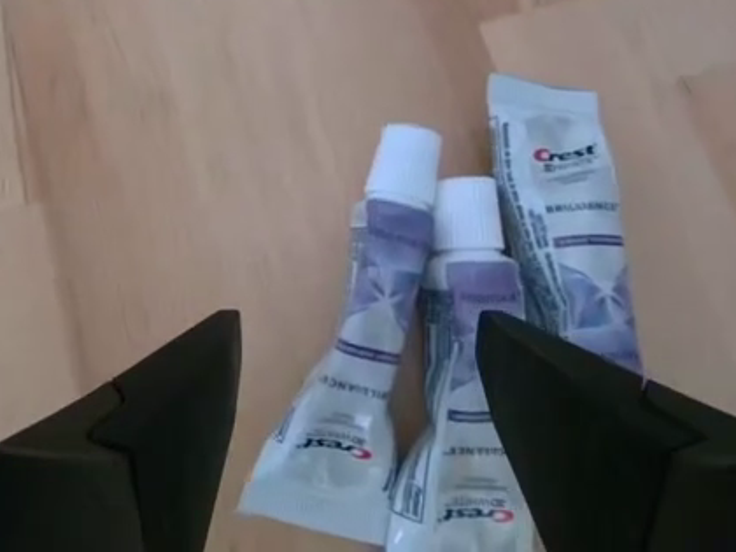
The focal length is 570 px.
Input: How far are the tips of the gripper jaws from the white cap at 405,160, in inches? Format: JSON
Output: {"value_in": 1.9}
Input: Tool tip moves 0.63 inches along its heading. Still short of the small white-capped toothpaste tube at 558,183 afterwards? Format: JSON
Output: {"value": true}
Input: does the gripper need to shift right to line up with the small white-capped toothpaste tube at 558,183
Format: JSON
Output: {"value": true}
